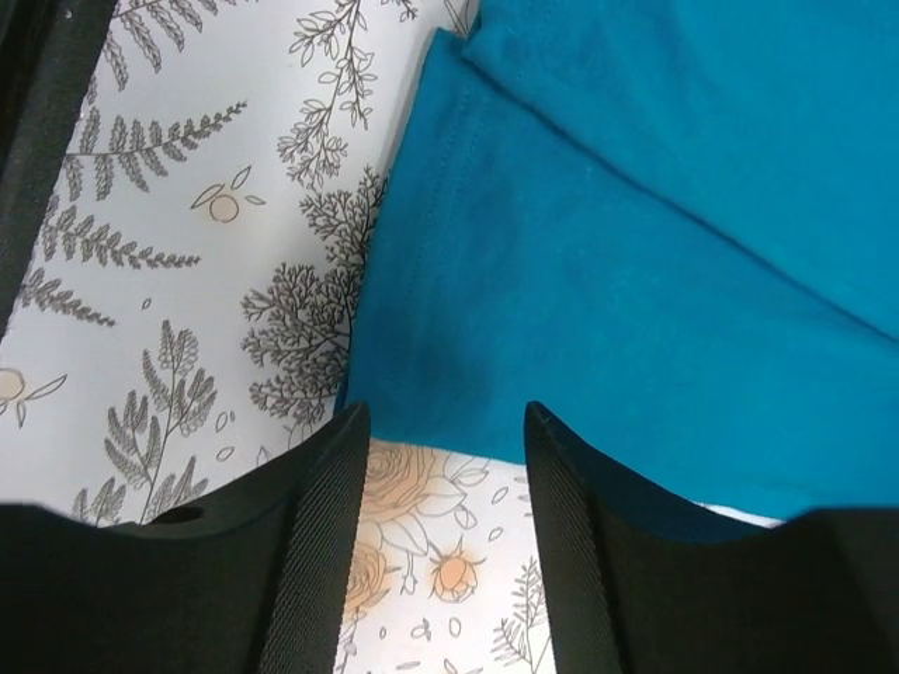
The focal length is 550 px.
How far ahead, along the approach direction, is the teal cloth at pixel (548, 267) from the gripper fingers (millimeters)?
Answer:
About 54 mm
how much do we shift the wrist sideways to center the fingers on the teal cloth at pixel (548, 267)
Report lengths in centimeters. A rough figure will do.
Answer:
Right by 3 cm
